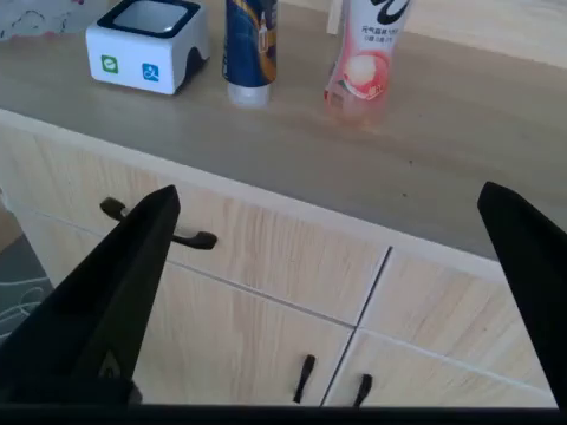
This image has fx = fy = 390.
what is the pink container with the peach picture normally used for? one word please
drinking
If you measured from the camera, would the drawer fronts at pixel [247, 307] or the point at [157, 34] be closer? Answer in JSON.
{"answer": "point at [157, 34]"}
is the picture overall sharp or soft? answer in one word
soft
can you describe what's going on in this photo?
a gripper with two black fingers is facing a light wood cabinet with dark handles. on the greyish-brown countertop there's a small white and black box with green and blue icons, a dark blue and orange container with a white cap at the bottom, and a pink drink bottle. some pale cables are visible at the lower left.
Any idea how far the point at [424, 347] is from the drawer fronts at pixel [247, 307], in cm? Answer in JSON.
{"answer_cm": 21.2}
